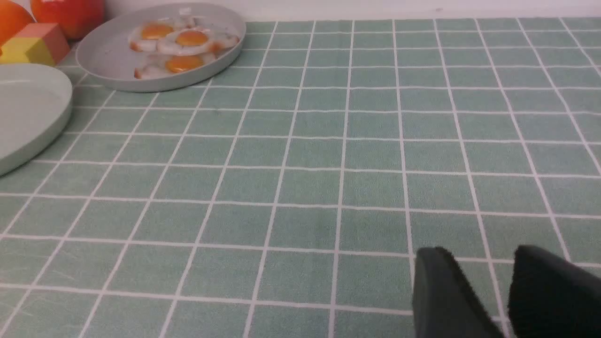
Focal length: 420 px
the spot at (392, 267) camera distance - 27.1 cm
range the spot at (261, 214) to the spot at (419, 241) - 11.2 cm
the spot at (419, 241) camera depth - 28.4 cm
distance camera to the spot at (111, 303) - 26.4 cm
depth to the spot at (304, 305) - 25.5 cm
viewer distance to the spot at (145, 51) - 49.1 cm
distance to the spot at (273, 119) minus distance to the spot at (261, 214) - 8.6 cm
